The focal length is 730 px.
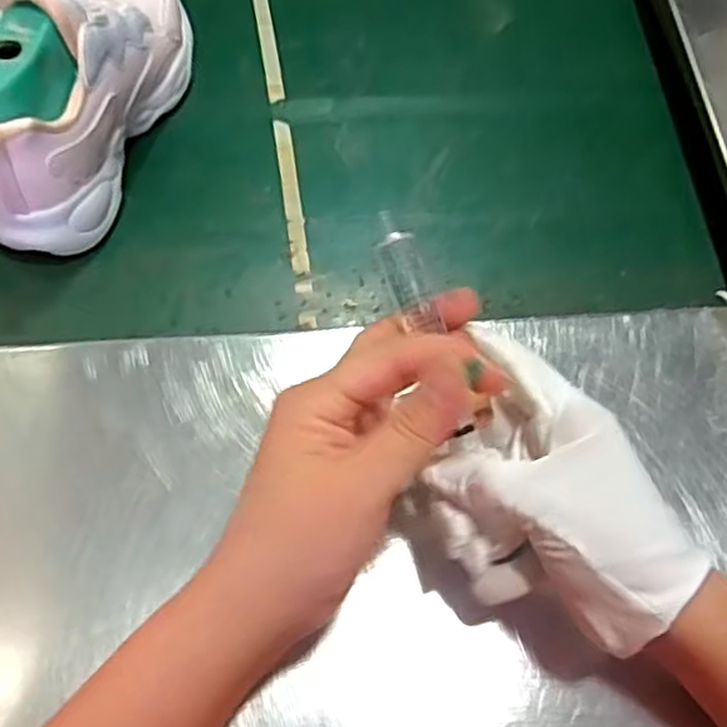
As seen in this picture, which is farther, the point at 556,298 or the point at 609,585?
the point at 556,298

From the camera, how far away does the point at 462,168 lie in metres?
0.520

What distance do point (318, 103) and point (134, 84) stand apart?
0.403 ft

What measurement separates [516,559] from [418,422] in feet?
0.308

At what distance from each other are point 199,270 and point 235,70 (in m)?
0.163

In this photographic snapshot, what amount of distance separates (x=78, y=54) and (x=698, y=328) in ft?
1.230

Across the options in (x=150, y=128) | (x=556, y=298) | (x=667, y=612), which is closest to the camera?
(x=667, y=612)

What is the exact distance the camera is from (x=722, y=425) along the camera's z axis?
0.392 metres

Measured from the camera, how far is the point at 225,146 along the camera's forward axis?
0.521 metres

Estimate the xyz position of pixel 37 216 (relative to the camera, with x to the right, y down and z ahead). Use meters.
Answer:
(-0.180, -0.077, 0.438)

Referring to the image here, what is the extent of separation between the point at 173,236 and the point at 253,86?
133 mm

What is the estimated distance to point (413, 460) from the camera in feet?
0.833

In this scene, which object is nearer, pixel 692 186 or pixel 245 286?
pixel 245 286

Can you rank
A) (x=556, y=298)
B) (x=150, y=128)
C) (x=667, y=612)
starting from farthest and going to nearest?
(x=150, y=128) > (x=556, y=298) > (x=667, y=612)

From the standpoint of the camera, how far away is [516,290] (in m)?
0.475

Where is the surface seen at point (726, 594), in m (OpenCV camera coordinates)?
(0.138, 0.088, 0.259)

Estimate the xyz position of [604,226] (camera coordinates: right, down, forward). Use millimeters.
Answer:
(162, -87, 497)

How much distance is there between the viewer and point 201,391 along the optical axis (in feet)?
1.283

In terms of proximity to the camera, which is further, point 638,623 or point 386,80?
point 386,80

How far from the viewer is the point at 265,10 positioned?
582mm

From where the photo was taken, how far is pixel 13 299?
448 mm

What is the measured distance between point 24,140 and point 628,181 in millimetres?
371

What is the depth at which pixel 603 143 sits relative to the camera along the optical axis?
0.532 meters
